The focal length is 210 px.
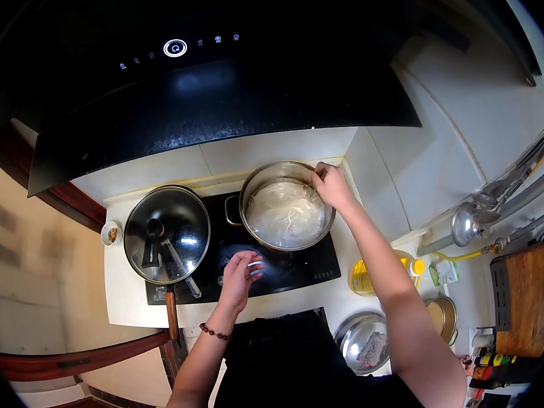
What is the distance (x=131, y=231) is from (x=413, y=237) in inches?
44.46

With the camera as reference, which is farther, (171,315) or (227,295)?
(171,315)

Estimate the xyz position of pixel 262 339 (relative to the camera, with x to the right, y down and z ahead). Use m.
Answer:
(-0.022, 0.326, 0.425)

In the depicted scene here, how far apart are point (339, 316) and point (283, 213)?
451 mm

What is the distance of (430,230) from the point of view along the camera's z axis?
757mm

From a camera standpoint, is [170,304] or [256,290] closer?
[170,304]

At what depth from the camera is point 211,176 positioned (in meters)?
0.849

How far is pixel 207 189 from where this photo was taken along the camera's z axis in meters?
0.876

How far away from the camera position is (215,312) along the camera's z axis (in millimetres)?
376

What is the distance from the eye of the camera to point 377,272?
0.375m

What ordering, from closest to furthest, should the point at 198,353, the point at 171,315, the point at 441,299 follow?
1. the point at 198,353
2. the point at 171,315
3. the point at 441,299

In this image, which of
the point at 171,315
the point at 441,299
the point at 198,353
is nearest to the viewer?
the point at 198,353

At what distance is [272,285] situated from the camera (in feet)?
2.378

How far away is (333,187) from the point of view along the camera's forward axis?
17.67 inches

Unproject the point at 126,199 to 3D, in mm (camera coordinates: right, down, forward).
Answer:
(-684, -17, 814)

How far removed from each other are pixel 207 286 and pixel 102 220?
0.611m

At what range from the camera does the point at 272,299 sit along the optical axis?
27.77 inches

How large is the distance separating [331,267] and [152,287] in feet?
2.362

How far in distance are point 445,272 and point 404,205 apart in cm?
47.4

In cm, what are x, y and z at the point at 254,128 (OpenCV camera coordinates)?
(-2.5, -10.8, 28.5)

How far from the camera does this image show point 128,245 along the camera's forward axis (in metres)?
0.601

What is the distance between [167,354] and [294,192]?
5.121ft

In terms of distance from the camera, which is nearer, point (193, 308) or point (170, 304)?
point (170, 304)
